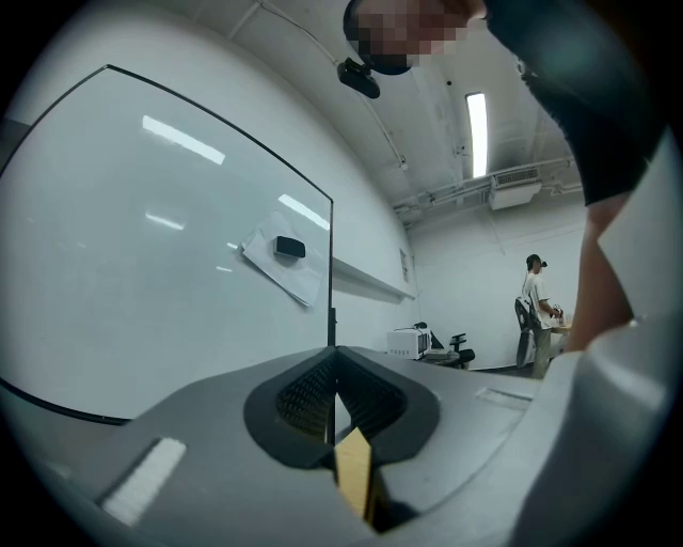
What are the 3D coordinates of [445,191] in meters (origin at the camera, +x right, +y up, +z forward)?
(2.217, 1.738, 2.867)

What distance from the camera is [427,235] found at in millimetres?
3435

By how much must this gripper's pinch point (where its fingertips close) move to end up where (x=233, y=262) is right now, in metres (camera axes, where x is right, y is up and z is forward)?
(-0.294, 0.082, 0.266)

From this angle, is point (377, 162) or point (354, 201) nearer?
point (354, 201)

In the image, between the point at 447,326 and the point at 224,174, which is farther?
the point at 447,326

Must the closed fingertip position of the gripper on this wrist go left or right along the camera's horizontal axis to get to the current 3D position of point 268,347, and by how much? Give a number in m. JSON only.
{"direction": "left", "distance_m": 0.215}

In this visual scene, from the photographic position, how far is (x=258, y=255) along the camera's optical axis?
1.455 feet

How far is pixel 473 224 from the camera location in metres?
2.938

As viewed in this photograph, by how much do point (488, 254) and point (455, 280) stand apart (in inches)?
36.25

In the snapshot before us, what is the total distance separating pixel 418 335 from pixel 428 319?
2.041 m

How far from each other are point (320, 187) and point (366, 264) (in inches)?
30.10

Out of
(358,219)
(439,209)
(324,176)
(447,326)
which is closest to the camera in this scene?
(324,176)

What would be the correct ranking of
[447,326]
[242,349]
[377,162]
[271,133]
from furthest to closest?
1. [447,326]
2. [377,162]
3. [271,133]
4. [242,349]

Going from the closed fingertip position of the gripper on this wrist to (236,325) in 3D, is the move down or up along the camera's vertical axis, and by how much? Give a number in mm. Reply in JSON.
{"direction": "down", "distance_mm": 78}

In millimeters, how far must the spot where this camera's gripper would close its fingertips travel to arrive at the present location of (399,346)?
1454

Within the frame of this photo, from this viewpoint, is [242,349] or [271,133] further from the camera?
[271,133]

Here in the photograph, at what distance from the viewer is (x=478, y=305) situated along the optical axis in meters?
2.514

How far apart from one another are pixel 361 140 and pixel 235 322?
264.1 cm

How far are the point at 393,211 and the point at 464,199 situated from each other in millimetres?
1924

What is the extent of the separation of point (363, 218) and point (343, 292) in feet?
2.858

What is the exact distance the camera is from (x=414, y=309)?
307.2cm

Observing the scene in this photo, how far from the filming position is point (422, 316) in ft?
9.922

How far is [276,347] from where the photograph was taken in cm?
42.9

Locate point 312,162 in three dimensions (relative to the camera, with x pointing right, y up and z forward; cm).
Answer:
(-23.6, 88.1, 112.6)

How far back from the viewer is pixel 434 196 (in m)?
2.976

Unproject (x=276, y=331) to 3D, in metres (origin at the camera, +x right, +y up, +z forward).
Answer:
(-0.192, -0.175, 0.443)

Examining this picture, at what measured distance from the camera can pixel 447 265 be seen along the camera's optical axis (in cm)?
302.9
